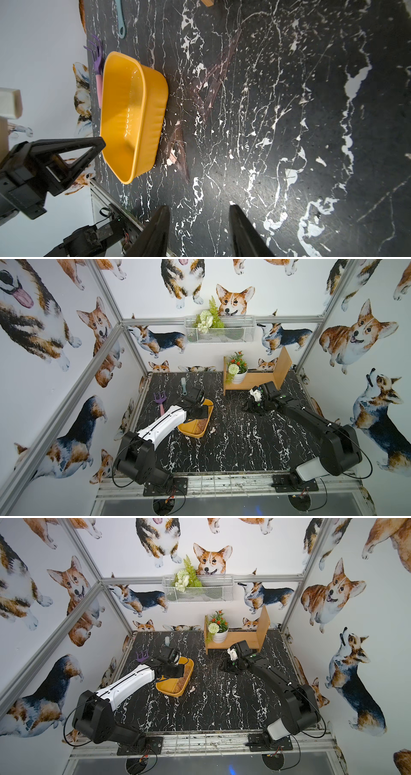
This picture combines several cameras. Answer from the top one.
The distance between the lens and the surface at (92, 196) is 68.2 cm.
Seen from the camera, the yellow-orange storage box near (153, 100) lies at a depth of 27.3 cm.
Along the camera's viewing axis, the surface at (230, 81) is 22.3 cm out.
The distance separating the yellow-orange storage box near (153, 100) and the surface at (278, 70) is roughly 20.9 cm.
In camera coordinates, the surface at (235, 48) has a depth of 21.4 cm.
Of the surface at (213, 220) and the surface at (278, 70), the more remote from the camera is the surface at (213, 220).
